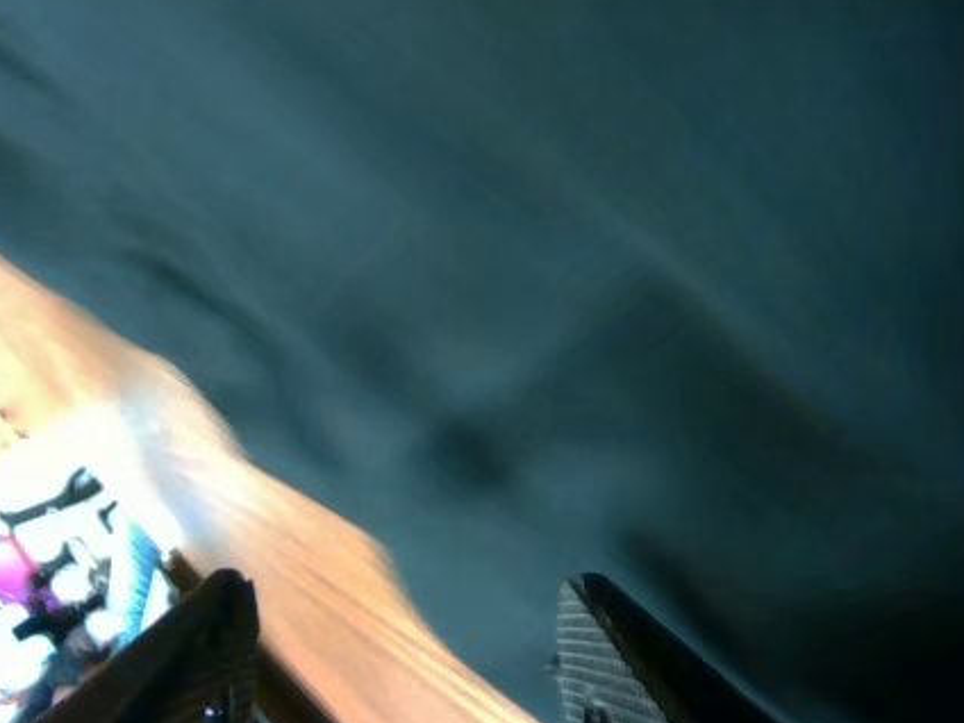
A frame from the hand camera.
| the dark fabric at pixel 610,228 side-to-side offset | 1.1 inches to the right |
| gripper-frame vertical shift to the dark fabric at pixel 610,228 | 1.8 inches up |
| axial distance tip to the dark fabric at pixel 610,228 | 0.9 inches |
